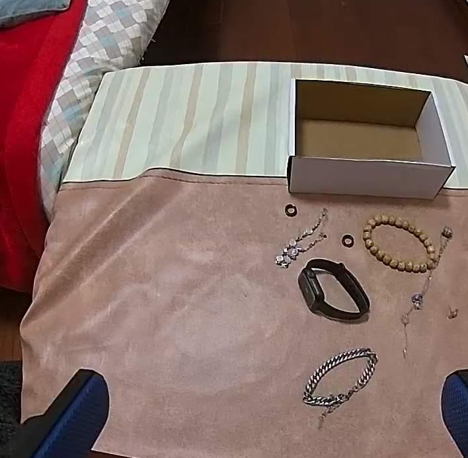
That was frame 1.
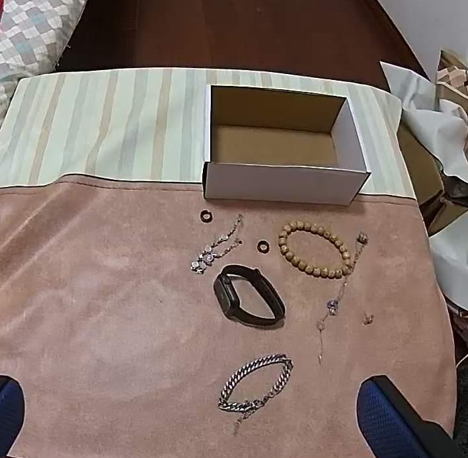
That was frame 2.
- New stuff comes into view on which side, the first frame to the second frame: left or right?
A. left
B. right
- B
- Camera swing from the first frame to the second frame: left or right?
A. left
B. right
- B
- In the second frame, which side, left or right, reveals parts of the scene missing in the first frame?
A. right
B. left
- A
